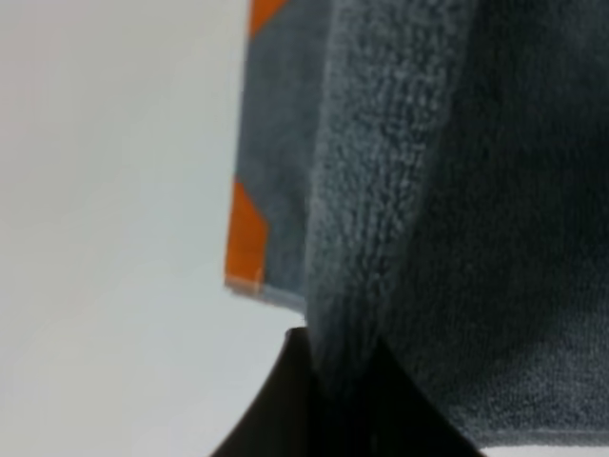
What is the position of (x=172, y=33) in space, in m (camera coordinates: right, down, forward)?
(-0.056, -0.082, 0.249)

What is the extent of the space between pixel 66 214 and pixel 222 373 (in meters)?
0.109

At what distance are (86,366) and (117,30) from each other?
15.8cm

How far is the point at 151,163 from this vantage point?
0.259m

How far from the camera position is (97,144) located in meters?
0.270

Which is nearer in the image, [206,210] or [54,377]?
[206,210]

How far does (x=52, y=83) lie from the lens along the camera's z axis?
27.7cm

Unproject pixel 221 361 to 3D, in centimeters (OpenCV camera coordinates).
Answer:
(-3.6, 5.9, 25.3)

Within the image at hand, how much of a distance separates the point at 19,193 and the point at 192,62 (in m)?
0.118

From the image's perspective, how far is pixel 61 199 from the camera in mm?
281

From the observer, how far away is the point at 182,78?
0.249m

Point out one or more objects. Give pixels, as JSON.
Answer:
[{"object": "orange label", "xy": [245, 239]}]

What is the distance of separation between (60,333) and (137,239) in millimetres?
69

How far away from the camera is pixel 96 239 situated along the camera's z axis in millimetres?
275

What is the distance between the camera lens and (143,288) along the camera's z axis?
0.267m

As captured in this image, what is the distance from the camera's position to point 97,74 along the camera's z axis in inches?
10.49
